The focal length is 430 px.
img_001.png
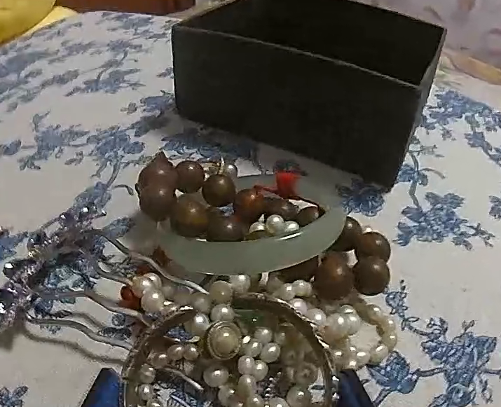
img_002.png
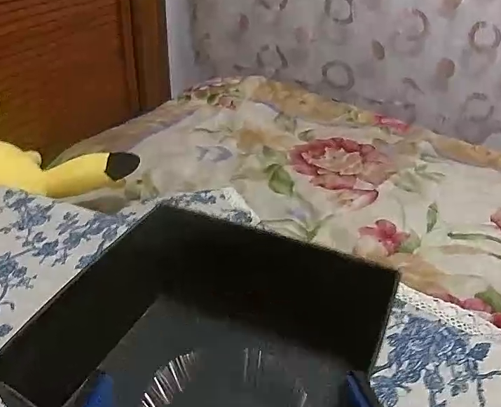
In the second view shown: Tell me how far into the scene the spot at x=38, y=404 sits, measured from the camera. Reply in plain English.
The spot at x=38, y=404 sits about 16.0 cm away.
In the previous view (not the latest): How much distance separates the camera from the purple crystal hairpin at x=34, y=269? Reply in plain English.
Approximately 15.3 cm.
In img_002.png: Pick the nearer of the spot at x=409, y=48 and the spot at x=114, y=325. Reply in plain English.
The closer one is the spot at x=114, y=325.
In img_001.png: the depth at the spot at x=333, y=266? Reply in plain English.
About 14.1 cm.
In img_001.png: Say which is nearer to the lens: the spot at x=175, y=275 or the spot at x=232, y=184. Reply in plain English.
The spot at x=175, y=275, I think.
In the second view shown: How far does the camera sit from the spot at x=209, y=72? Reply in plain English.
222.8 cm.
